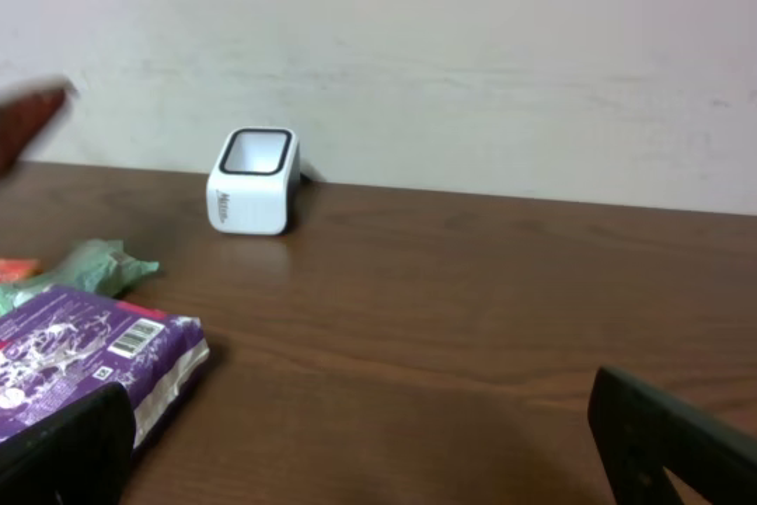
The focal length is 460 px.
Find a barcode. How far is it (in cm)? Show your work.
Pixel: (147, 328)
Endpoints: (118, 354), (153, 322)
Span in pixels = sqrt((153 - 118)^2 + (354 - 322)^2) = 47 px
Real span ≈ 2.8 cm
Distance from the camera = focal length * real span / span in pixels = 460 * 2.8 / 47 = 27.4 cm
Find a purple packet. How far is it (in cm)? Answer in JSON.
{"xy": [79, 341], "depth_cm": 26.6}
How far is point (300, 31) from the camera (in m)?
0.54
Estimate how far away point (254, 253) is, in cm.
47.0
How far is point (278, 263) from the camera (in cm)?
45.4
